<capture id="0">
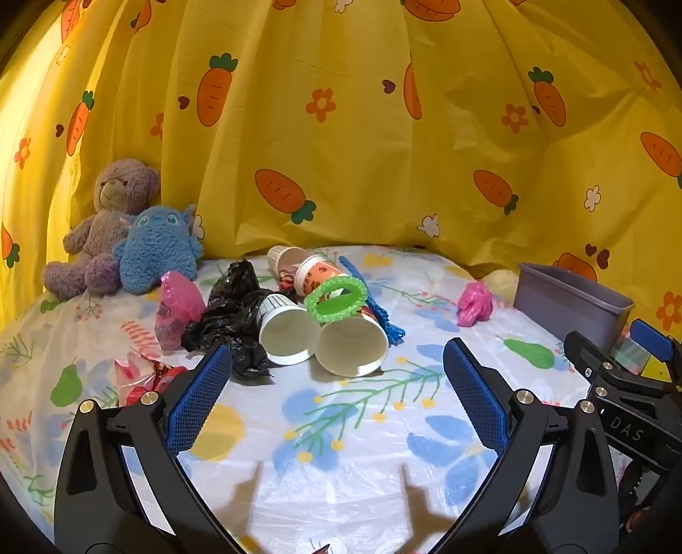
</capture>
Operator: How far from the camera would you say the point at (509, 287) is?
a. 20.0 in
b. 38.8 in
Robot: a. 20.0 in
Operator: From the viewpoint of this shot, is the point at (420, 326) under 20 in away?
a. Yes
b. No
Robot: a. Yes
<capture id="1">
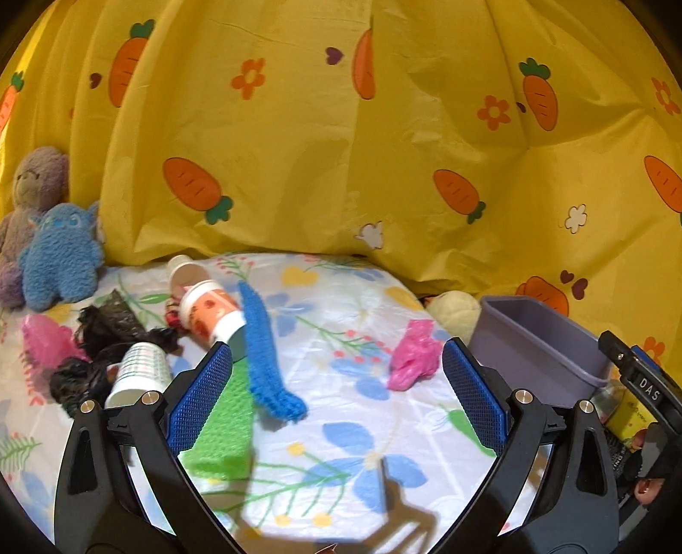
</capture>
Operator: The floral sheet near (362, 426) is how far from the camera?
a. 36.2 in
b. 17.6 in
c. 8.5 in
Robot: c. 8.5 in
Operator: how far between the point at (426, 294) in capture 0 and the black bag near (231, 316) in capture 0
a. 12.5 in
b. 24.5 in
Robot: a. 12.5 in
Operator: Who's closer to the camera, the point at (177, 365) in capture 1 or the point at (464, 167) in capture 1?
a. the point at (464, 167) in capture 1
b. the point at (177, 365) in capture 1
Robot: b. the point at (177, 365) in capture 1
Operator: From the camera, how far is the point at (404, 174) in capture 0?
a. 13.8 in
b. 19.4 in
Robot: b. 19.4 in
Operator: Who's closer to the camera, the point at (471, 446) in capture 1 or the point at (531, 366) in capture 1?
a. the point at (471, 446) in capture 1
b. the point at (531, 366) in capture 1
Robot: a. the point at (471, 446) in capture 1
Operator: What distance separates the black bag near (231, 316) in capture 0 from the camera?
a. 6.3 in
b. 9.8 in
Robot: b. 9.8 in
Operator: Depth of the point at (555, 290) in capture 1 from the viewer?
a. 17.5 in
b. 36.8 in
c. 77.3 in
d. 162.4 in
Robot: a. 17.5 in
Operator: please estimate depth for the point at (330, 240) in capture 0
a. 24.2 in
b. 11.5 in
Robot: a. 24.2 in
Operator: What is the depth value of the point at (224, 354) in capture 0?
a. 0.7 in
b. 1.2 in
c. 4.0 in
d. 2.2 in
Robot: c. 4.0 in
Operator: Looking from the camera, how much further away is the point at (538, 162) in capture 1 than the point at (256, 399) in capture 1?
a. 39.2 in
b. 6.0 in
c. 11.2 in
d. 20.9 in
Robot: c. 11.2 in
